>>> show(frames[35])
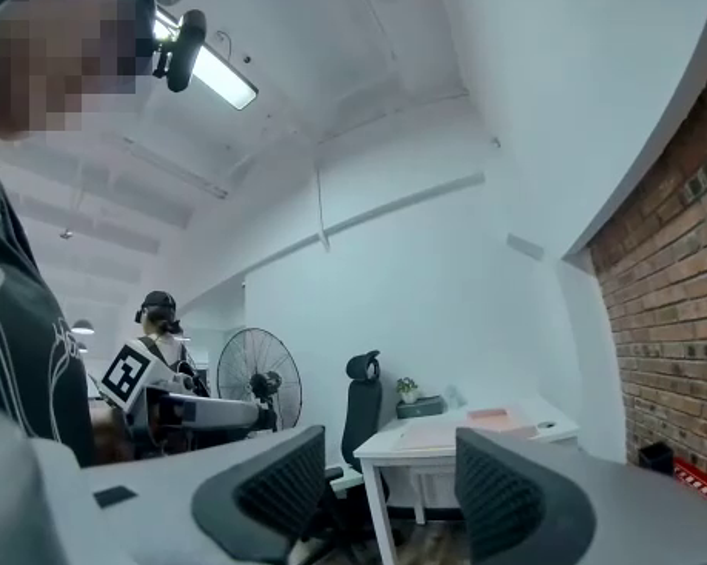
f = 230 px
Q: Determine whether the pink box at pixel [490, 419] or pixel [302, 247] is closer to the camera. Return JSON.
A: {"value": "pink box at pixel [490, 419]"}
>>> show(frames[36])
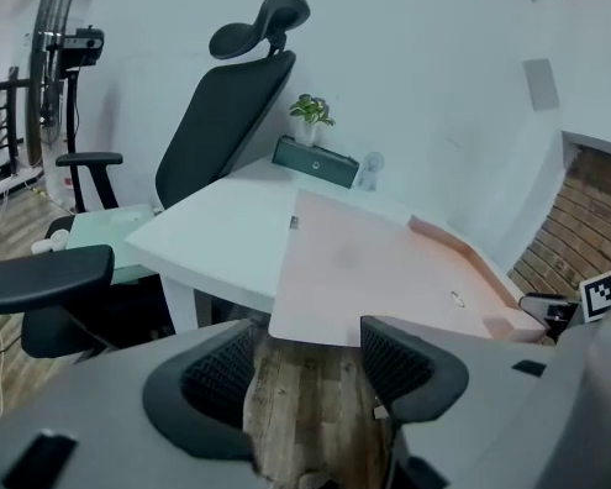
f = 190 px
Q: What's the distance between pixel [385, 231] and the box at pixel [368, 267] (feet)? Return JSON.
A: {"value_ft": 0.4}
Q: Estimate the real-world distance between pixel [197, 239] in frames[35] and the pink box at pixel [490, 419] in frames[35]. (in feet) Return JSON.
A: {"value_ft": 12.0}
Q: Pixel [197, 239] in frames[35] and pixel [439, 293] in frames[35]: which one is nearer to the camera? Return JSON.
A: {"value": "pixel [439, 293] in frames[35]"}
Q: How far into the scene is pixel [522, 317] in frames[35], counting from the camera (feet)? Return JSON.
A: {"value_ft": 3.4}
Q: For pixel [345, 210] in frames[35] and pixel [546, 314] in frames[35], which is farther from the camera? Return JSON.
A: {"value": "pixel [345, 210] in frames[35]"}
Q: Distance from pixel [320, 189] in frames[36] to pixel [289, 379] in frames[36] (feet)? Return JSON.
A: {"value_ft": 2.6}
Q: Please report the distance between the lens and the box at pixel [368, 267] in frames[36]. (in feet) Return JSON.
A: {"value_ft": 0.5}
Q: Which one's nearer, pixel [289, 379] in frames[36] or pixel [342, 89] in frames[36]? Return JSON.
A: {"value": "pixel [342, 89] in frames[36]"}
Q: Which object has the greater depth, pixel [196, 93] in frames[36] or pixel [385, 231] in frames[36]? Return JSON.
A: {"value": "pixel [196, 93] in frames[36]"}
